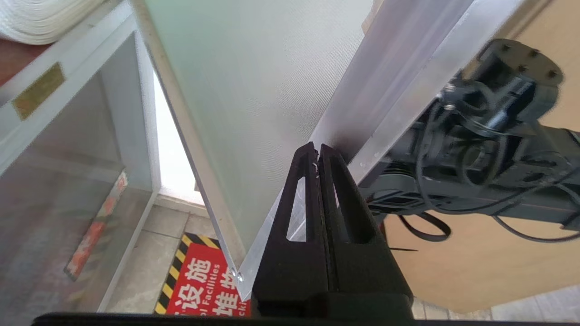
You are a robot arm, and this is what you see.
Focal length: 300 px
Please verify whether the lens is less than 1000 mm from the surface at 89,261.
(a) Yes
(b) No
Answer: a
